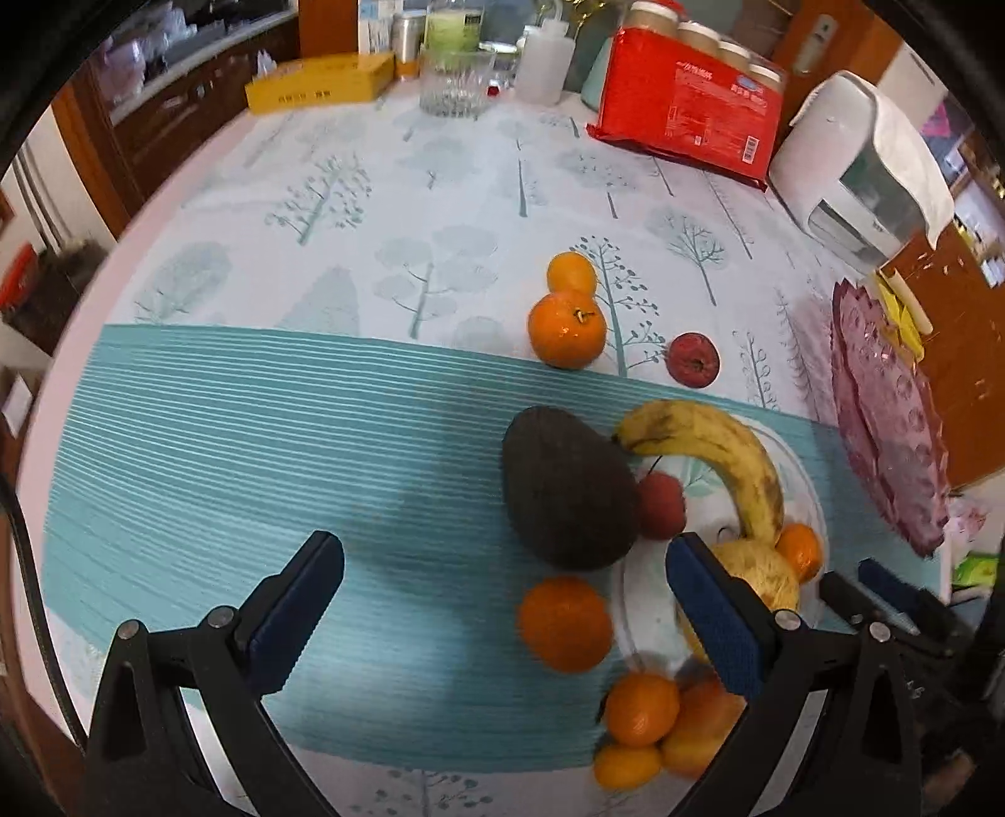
If this image were a map with north pointing up, which of the tangerine located at <566, 327> or the dark avocado would lie further north? Answer: the tangerine
With the gripper at the image centre, which of its sides is less likely to bump the banana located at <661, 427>, left or right? Answer: left
Which half, bottom or top, does the banana occupy after the frame is given a three-quarter turn anticlockwise? Answer: bottom
